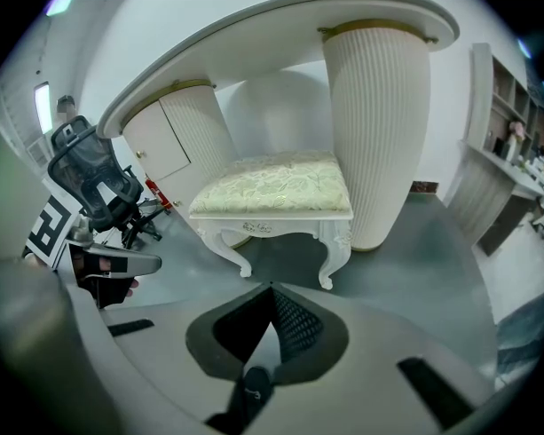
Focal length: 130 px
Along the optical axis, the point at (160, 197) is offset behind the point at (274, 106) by 62.7 centimeters.
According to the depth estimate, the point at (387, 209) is 34.2 centimeters from the camera.
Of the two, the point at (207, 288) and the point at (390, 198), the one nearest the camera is the point at (390, 198).
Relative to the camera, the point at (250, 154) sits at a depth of 79.1 centimeters.
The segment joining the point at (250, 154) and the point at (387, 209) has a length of 76.3 centimeters.
